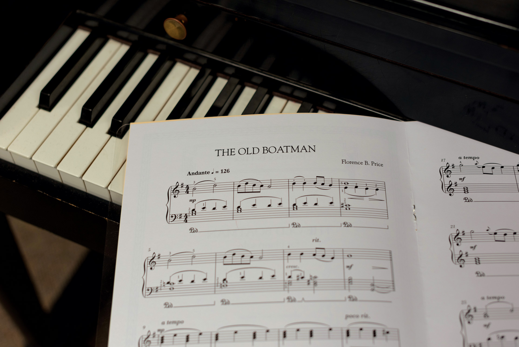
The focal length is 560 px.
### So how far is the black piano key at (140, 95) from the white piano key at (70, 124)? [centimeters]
6.7 centimetres

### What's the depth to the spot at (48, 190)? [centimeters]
49.8 centimetres

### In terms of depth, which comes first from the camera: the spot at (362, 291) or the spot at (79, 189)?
the spot at (362, 291)

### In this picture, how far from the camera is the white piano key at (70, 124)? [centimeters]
50.0 centimetres

